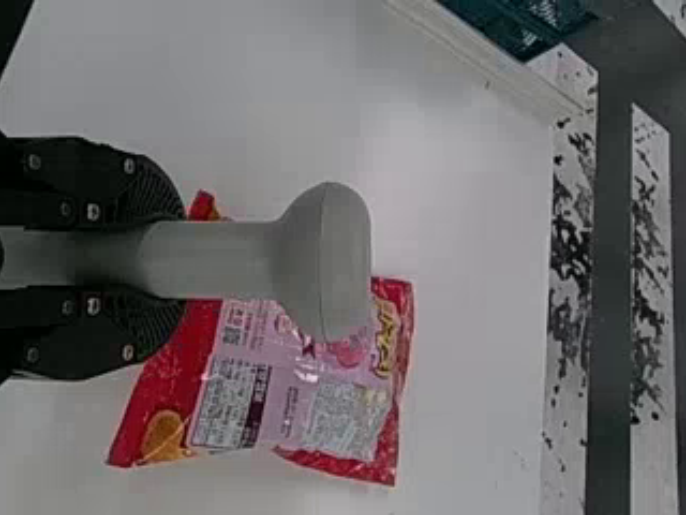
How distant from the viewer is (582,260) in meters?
2.019

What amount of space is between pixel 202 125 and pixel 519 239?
400 millimetres

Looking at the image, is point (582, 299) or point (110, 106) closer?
point (110, 106)

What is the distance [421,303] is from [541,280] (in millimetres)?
204

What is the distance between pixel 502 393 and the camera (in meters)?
0.525

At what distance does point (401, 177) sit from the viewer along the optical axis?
489 mm

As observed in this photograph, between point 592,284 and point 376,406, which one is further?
point 592,284

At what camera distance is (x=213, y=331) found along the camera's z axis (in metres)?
0.293

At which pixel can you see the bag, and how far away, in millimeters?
[299,395], 315 millimeters

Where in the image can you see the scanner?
(239, 258)

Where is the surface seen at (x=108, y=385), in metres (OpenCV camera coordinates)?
(-0.159, 0.086, 0.309)

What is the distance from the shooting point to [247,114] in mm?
401

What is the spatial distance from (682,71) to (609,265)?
1708 mm

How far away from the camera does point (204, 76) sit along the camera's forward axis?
38.4 centimetres

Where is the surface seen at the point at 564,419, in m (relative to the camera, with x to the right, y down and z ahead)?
(0.848, 0.620, 1.798)

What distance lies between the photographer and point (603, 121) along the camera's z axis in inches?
90.42

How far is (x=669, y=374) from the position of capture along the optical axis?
229.6 centimetres

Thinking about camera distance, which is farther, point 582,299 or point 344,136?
point 582,299

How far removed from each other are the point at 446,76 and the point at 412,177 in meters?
0.146
